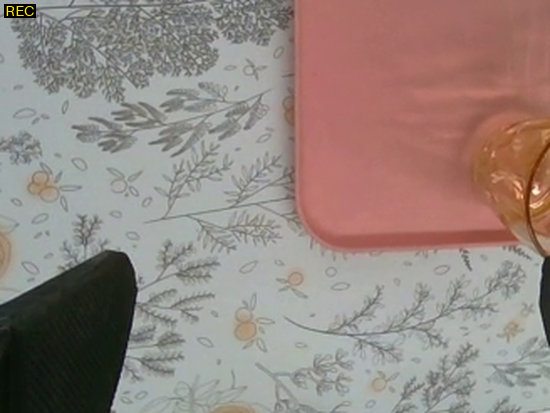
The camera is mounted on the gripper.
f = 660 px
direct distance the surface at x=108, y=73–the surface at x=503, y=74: 23.8 cm
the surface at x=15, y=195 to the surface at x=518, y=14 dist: 31.7 cm
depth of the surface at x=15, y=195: 36.9 cm
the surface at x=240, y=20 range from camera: 37.5 cm
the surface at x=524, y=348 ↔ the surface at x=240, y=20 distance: 28.0 cm
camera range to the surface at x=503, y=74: 40.1 cm
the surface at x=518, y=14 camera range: 39.7 cm
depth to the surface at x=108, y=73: 36.8 cm
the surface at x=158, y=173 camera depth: 38.0 cm
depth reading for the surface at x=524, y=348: 43.2 cm
